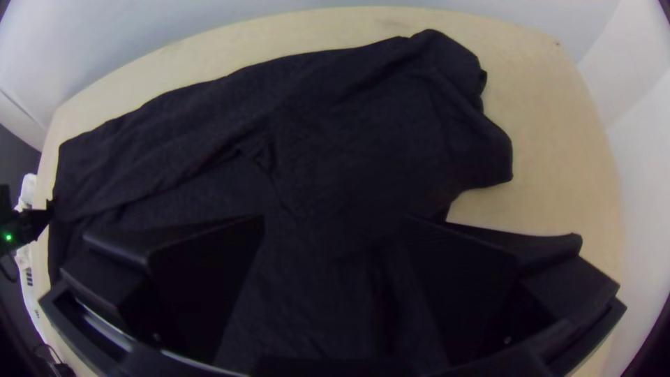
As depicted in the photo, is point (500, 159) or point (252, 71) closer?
point (500, 159)

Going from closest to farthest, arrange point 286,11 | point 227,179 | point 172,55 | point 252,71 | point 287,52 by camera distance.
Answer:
point 227,179
point 252,71
point 287,52
point 172,55
point 286,11

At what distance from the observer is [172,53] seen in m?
0.259

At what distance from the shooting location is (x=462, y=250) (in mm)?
64

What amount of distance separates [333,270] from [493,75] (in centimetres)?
24.1

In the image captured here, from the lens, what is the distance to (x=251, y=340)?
0.132m

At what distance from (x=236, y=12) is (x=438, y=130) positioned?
1.101 ft

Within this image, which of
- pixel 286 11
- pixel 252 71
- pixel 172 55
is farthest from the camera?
pixel 286 11

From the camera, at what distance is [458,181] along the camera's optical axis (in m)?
0.154

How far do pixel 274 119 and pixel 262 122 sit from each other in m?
0.011

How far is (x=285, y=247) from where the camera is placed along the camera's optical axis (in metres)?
0.154

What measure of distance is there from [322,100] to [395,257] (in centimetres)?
12.3

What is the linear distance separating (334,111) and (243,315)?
167 millimetres

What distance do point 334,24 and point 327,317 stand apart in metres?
0.280

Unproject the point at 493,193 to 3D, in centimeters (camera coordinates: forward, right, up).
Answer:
(16.2, 12.7, -2.7)

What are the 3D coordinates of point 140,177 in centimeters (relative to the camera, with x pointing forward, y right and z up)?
(18.4, -19.8, -1.8)

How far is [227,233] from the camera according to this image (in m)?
0.075

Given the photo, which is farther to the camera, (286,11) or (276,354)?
(286,11)

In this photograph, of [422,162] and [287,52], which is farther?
[287,52]

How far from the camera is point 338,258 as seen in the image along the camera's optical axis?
0.152m

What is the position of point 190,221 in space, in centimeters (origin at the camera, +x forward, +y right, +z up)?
(16.6, -11.9, -5.0)

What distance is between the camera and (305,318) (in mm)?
139

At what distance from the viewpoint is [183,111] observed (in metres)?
0.206
